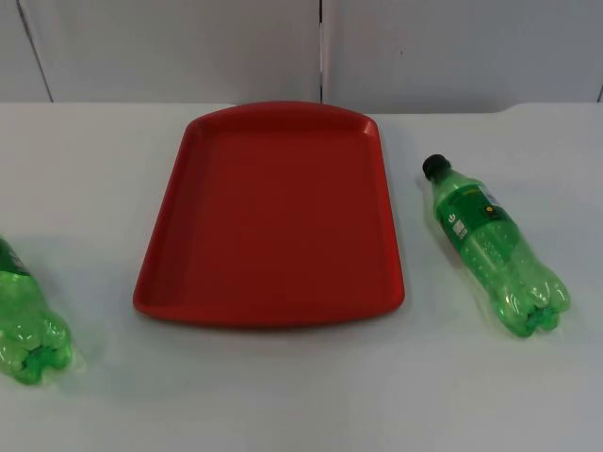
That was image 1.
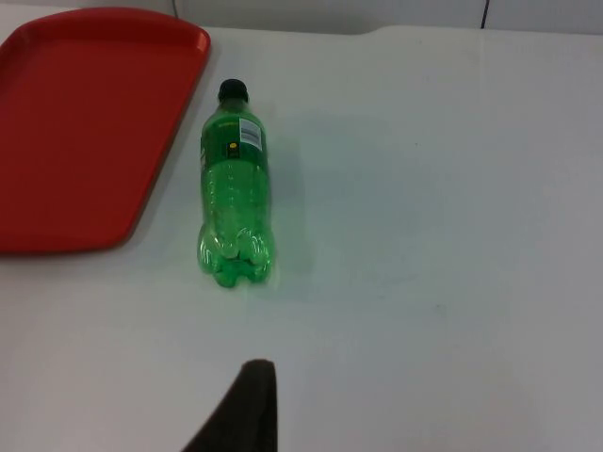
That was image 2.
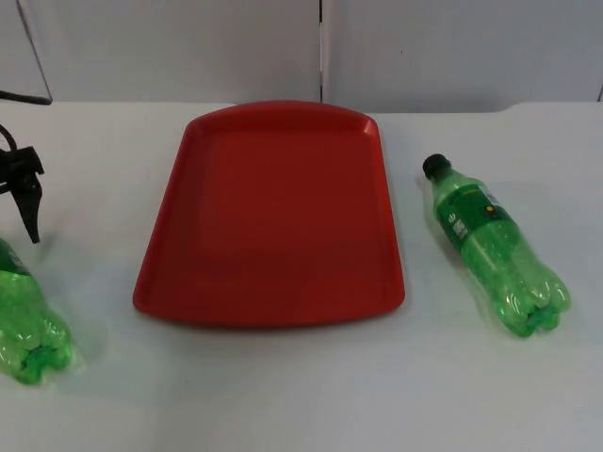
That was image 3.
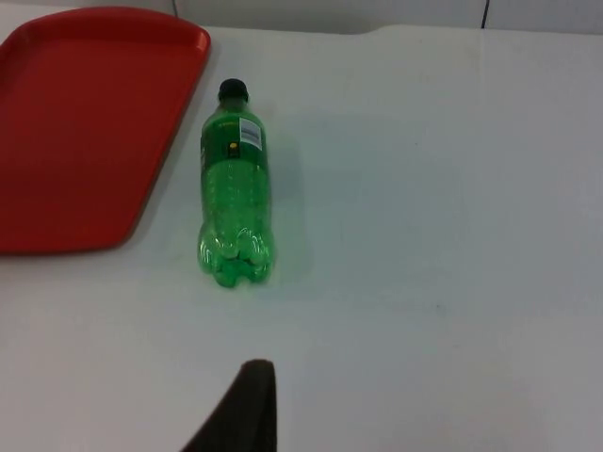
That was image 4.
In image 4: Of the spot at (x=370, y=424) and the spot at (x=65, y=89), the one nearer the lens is the spot at (x=370, y=424).
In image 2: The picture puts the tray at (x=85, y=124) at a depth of 62.2 centimetres.
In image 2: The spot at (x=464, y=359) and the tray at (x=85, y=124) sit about 45.7 centimetres from each other.
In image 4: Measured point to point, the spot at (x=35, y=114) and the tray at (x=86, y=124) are 6.3 centimetres apart.
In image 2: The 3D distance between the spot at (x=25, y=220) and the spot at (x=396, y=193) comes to 34.5 centimetres.
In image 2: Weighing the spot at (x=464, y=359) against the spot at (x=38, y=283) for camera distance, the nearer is the spot at (x=464, y=359).
